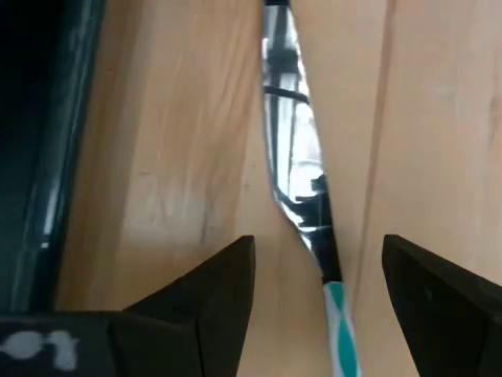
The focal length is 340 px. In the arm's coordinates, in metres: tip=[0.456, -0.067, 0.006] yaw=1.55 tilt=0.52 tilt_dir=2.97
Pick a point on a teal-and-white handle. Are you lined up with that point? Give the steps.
Teal-and-white handle: pixel (341, 325)
Spot straight below the gripper: (319, 250)
Offset right in the picture ≈ 0.008 m
Offset up in the picture ≈ -0.025 m
Picture right, in the arm's axes = (cos(yaw), sin(yaw)) = (cos(1.55), sin(1.55)) = (0.021, 1.000)
Picture up, in the arm's axes = (-sin(yaw), cos(yaw)) = (-1.000, 0.021)
Move = offset right * picture right + offset up * picture up = 0.008 * (0.021, 1.000) + (-0.025) * (-1.000, 0.021) = (0.025, 0.007) m
Target = tip + move = (0.456, -0.067) + (0.025, 0.007) = (0.481, -0.060) m
Distance to move = sqrt(0.025^2 + 0.007^2) = 0.026 m
Lined up (within 0.02 m)? 0.026 >= 0.02, so no
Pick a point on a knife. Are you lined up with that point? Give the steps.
Knife: pixel (295, 157)
Spot straight below the gripper: (319, 250)
Offset right in the picture ≈ -0.009 m
Offset up in the picture ≈ 0.033 m
Picture right, in the arm's axes = (cos(yaw), sin(yaw)) = (cos(1.55), sin(1.55)) = (0.021, 1.000)
Picture up, in the arm's axes = (-sin(yaw), cos(yaw)) = (-1.000, 0.021)
Move = offset right * picture right + offset up * picture up = -0.009 * (0.021, 1.000) + 0.033 * (-1.000, 0.021) = (-0.033, -0.008) m
Target = tip + move = (0.456, -0.067) + (-0.033, -0.008) = (0.423, -0.075) m
Distance to move = sqrt((-0.033)^2 + (-0.008)^2) = 0.034 m
Lined up (within 0.02 m)? 0.034 >= 0.02, so no
